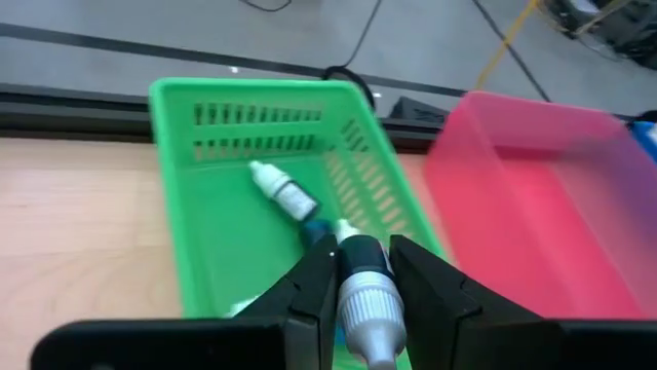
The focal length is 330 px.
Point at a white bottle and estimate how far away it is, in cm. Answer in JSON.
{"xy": [274, 181], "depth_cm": 19.4}
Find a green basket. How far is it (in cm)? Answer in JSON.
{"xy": [300, 124], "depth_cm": 20.5}
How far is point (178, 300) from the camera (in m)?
0.161
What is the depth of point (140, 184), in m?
0.184
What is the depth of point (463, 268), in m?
0.229
